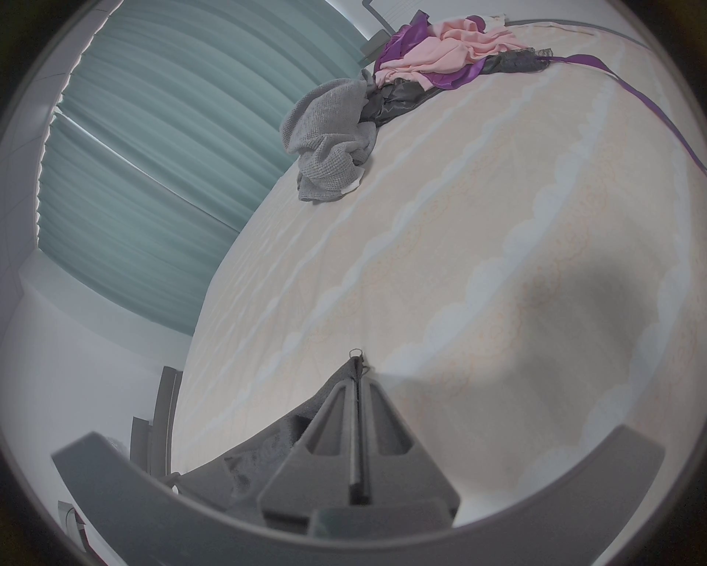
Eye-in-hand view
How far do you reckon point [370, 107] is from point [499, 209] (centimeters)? About 31.1 centimeters, straight-line.
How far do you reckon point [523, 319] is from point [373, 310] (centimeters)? About 7.8 centimeters, straight-line.
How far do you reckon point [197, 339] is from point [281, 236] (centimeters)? About 65.9 centimeters, straight-line.
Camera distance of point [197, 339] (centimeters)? Depth: 61.9 centimeters.
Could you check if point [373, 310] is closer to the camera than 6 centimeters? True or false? False.
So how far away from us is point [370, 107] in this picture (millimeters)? The depth is 251 millimeters.
